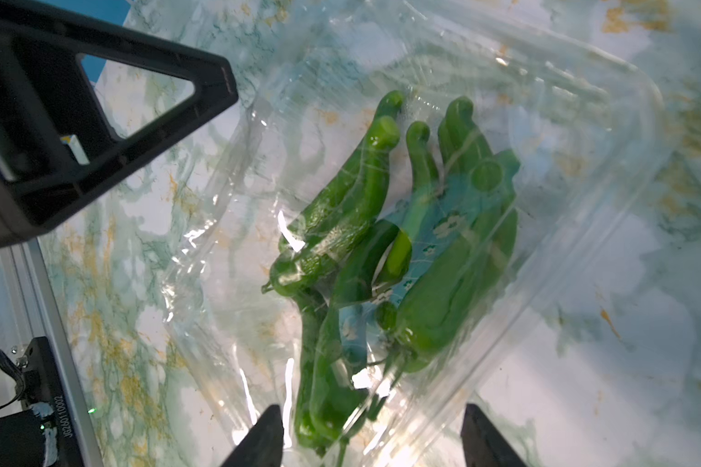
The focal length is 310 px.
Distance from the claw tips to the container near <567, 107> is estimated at 14.7 cm.
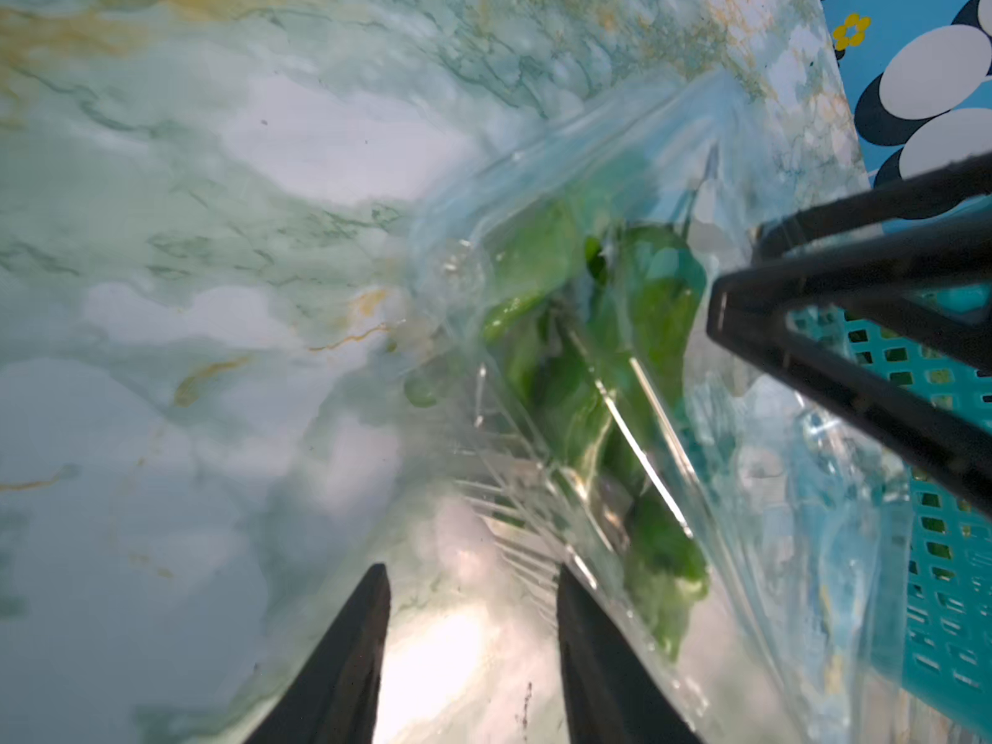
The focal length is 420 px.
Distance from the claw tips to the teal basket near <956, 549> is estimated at 25.4 cm.
